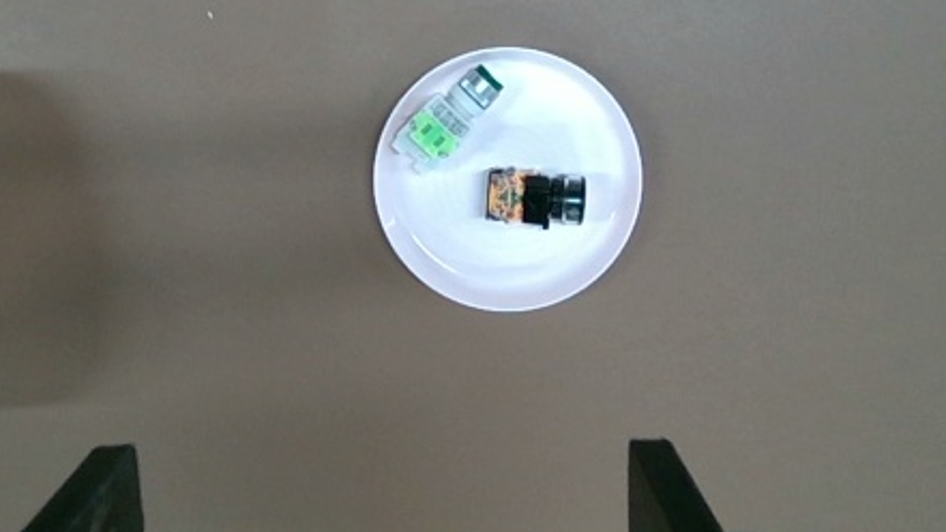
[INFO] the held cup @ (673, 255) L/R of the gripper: Not in view.
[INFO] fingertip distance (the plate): 43.8 centimeters.
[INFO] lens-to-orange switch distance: 56.7 centimeters.
